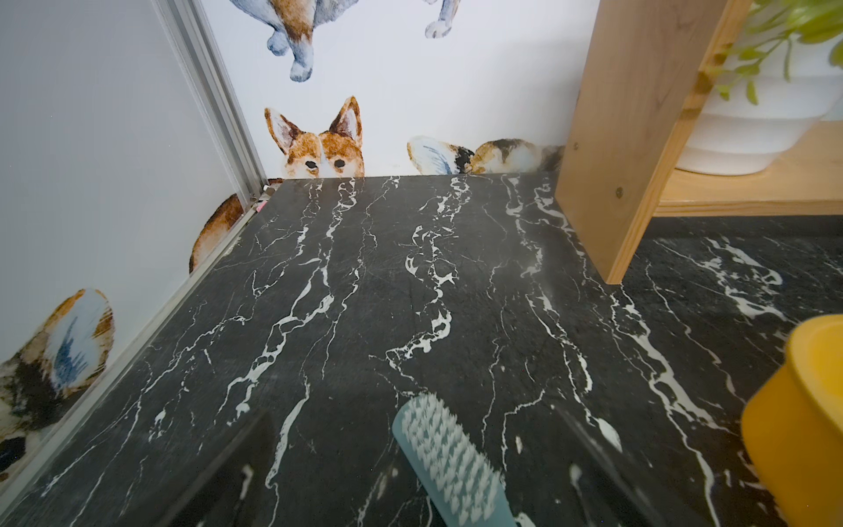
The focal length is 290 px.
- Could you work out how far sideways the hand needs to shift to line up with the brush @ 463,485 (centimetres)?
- Right 2.7 centimetres
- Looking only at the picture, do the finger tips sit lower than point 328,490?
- No
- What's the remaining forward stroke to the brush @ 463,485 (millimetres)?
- 24 millimetres
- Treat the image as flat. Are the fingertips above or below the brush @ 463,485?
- Above
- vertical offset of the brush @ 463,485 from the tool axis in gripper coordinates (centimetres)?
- Down 8.1 centimetres
